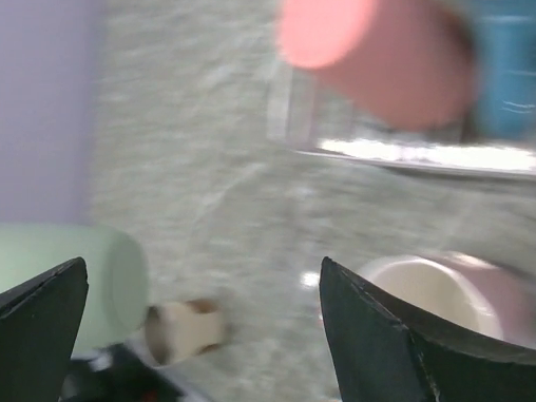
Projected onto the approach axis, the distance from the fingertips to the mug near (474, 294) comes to 3 centimeters.
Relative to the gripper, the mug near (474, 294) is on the right.
